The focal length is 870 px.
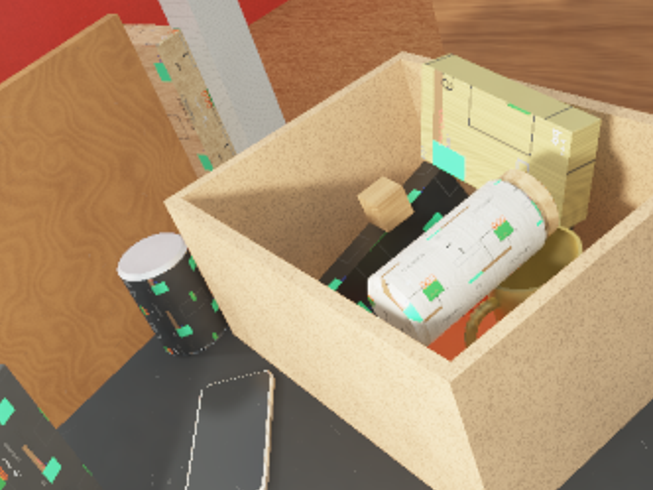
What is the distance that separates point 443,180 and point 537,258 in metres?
0.152

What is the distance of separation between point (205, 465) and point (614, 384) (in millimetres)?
360

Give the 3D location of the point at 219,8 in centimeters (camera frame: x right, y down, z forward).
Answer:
(-31.5, -70.2, 272.5)

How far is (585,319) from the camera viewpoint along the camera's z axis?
0.582 metres

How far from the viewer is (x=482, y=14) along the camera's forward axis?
48.65 inches

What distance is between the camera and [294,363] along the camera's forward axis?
0.791 m

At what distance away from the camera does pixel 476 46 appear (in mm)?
1275

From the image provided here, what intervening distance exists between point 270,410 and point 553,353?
0.314m

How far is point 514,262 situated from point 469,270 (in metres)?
0.043

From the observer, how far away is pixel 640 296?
24.11 inches

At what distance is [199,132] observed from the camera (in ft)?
9.325

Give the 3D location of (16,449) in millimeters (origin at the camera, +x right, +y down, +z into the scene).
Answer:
(-213, 142, 613)

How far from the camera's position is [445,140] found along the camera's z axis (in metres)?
0.800

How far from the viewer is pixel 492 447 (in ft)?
1.863

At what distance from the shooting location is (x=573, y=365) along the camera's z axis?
59.2 centimetres

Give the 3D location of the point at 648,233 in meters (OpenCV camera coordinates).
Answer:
(0.223, -0.009, 0.592)
